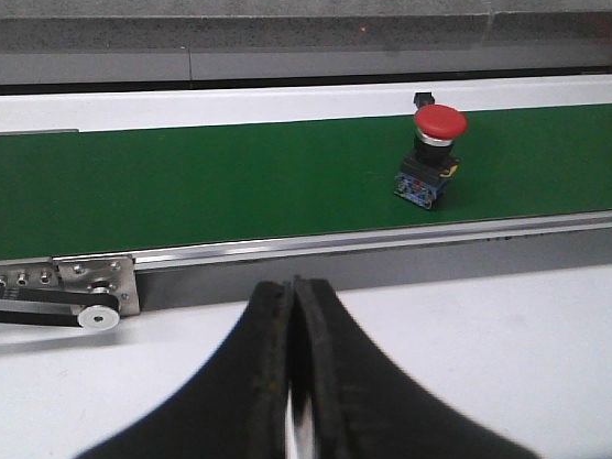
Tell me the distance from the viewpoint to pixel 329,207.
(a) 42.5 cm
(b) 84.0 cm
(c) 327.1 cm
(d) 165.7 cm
(a) 42.5 cm
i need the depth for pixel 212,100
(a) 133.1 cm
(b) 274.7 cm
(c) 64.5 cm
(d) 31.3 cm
(c) 64.5 cm
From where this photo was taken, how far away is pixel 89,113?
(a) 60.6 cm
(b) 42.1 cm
(a) 60.6 cm
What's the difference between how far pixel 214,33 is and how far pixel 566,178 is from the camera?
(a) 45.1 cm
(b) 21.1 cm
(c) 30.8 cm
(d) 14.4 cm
(d) 14.4 cm
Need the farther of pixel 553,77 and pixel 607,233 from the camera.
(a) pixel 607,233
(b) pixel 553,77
(b) pixel 553,77
